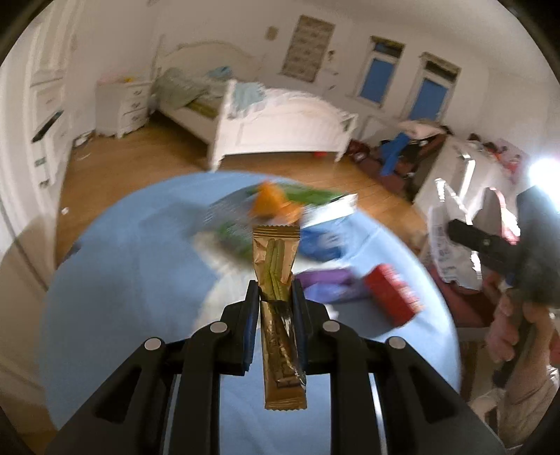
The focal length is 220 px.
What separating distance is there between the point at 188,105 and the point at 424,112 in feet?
10.89

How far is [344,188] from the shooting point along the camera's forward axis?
2.04 metres

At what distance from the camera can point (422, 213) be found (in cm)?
223.9

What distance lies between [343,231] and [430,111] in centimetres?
356.6

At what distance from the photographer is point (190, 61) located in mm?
2213

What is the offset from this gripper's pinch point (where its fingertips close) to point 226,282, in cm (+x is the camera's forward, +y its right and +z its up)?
(9.3, -5.2, -1.7)

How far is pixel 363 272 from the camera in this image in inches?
11.72

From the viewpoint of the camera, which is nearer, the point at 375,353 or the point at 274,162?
the point at 375,353

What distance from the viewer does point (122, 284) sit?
17.5 centimetres

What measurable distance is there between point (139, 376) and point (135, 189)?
146.8cm

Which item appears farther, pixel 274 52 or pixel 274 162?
pixel 274 52

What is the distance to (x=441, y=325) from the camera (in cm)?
24.5

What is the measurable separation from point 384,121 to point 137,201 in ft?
12.29

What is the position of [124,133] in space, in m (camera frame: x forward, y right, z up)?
(1.759, -1.668, 1.108)

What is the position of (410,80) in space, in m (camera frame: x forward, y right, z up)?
(2.321, 2.204, 2.500)

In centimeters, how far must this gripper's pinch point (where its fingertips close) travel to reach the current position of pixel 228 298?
9.7

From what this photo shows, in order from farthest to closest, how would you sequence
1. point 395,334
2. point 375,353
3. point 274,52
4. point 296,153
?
point 274,52 > point 296,153 > point 395,334 > point 375,353

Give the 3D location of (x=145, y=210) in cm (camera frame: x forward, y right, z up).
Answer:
(25.5, -17.6, 3.1)

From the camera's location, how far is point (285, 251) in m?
0.13

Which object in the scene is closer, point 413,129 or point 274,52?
point 413,129

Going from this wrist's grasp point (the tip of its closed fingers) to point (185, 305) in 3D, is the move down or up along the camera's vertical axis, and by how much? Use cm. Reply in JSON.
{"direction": "down", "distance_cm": 3.4}

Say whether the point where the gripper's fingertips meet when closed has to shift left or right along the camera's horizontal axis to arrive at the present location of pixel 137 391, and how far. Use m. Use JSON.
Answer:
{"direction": "left", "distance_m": 0.044}

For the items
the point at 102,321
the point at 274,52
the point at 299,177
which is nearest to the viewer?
the point at 102,321

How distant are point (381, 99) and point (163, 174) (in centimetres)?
352.4

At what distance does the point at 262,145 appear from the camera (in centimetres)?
170.1

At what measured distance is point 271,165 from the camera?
76.71 inches

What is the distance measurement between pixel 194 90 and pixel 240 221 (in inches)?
75.43
